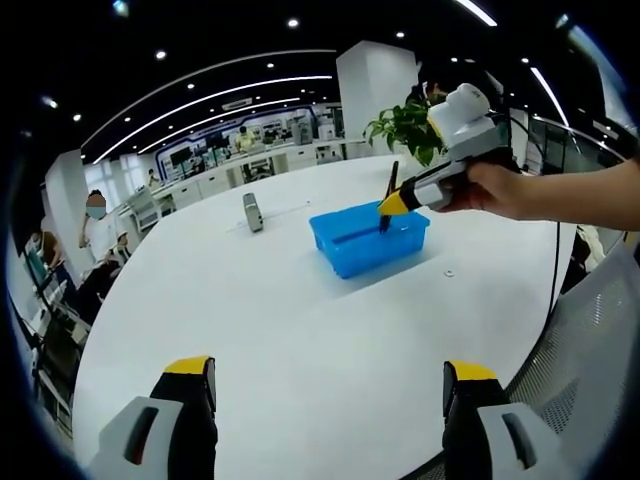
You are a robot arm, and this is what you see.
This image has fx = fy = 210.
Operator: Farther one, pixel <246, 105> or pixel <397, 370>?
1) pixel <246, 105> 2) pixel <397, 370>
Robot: 1
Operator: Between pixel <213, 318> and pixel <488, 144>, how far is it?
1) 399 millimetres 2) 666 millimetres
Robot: 1
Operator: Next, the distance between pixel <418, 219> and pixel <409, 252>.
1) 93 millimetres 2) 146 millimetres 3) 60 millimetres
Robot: 3
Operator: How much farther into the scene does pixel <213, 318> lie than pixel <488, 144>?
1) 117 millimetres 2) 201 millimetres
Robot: 1
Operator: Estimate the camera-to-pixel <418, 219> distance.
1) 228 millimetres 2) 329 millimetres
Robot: 2
